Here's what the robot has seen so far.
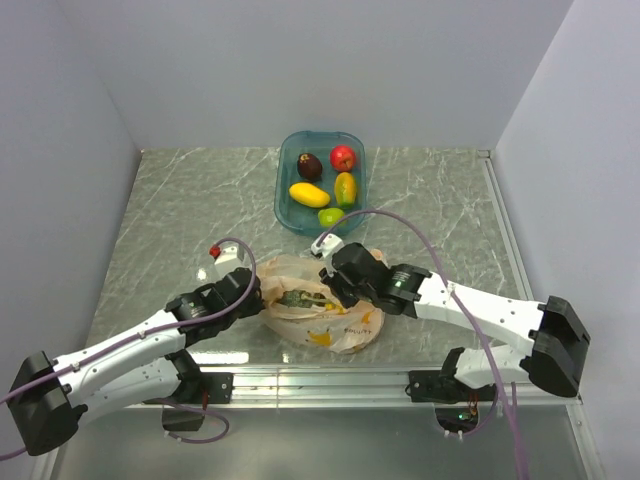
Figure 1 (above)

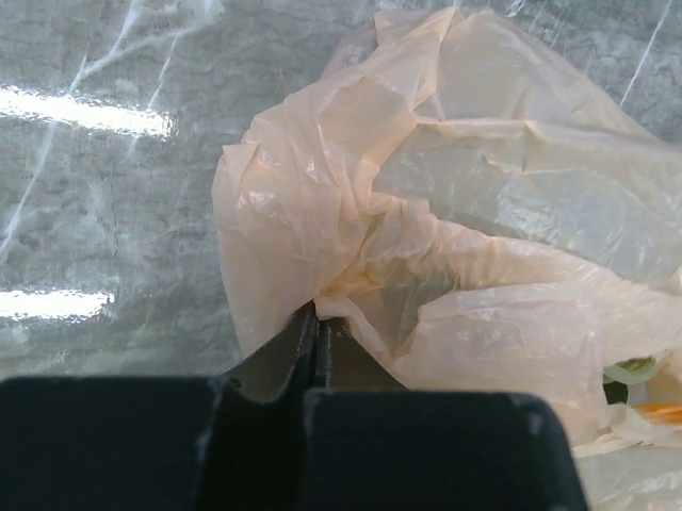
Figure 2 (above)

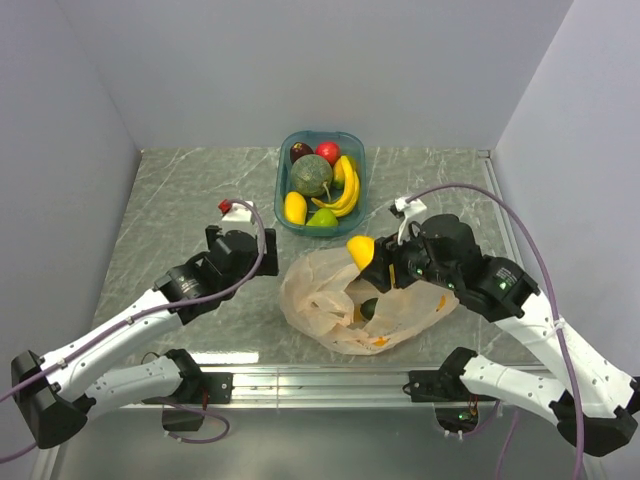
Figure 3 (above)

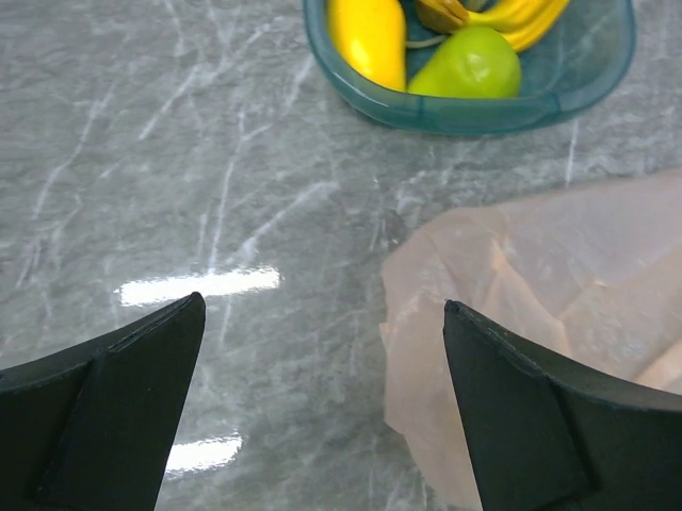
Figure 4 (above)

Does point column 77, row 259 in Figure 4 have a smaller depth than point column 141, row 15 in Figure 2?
no
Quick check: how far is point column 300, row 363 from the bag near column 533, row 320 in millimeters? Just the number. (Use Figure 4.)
180
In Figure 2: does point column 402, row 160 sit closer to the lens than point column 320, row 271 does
no
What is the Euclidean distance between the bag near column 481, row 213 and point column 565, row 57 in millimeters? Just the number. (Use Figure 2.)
139
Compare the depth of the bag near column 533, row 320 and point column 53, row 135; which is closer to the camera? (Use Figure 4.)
bag near column 533, row 320
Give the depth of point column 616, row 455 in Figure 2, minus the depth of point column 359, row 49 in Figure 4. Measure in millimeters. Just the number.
-93
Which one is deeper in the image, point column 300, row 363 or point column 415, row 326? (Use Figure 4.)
point column 300, row 363
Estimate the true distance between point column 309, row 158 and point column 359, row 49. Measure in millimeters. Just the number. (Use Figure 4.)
94
